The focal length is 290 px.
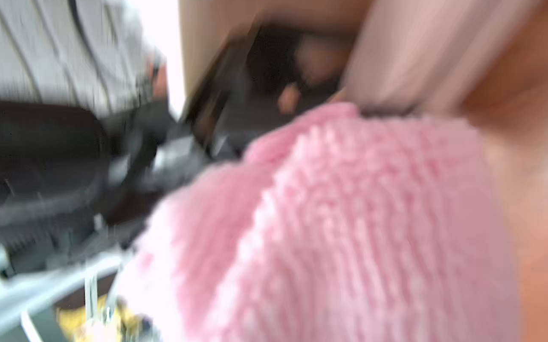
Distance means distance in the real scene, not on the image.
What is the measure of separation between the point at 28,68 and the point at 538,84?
0.679 meters

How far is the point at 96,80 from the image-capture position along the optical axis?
59.9 cm

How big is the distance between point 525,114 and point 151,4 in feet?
0.579

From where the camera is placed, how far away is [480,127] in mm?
142

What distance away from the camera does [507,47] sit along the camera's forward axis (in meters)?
0.117

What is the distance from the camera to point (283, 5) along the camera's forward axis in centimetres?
21.9

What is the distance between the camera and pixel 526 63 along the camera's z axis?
0.376ft

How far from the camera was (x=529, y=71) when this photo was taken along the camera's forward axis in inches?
4.53

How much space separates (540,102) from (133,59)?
26.01 inches

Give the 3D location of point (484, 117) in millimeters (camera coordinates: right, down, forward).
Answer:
(114, -27, 139)

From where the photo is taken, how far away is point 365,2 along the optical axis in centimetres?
16.5

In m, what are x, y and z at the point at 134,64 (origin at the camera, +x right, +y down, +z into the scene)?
(-0.274, -0.202, 0.617)

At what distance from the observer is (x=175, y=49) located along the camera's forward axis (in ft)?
0.437

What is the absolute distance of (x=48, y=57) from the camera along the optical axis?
0.539m

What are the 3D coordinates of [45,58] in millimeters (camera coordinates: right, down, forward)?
(-378, -180, 537)
